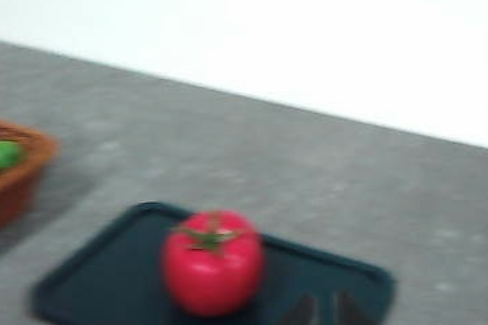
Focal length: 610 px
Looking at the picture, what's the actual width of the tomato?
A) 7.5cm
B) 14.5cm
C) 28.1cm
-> A
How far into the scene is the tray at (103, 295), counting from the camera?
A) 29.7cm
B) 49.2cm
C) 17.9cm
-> B
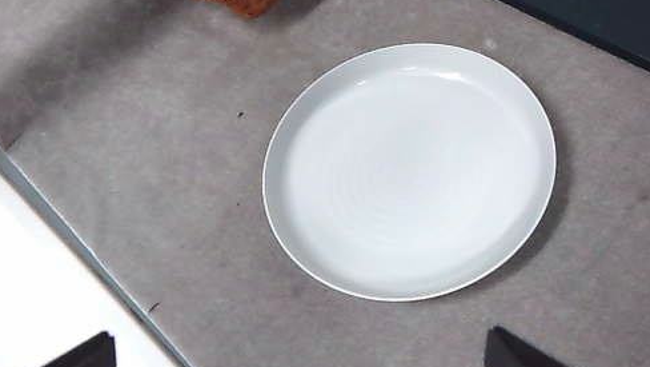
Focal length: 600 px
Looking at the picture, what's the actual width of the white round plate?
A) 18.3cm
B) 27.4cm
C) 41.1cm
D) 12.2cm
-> A
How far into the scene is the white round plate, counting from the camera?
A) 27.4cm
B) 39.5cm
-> B
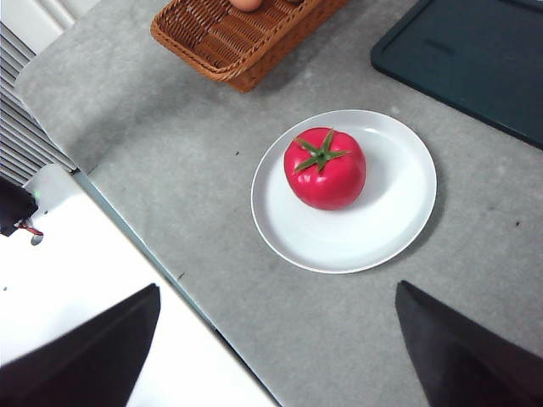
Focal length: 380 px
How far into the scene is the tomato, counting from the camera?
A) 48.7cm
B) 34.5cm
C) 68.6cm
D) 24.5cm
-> B
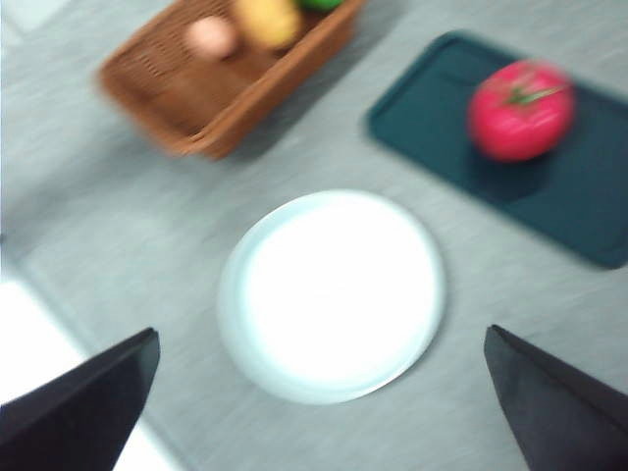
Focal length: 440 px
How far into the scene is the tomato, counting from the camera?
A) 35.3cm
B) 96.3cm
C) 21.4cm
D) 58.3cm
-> A
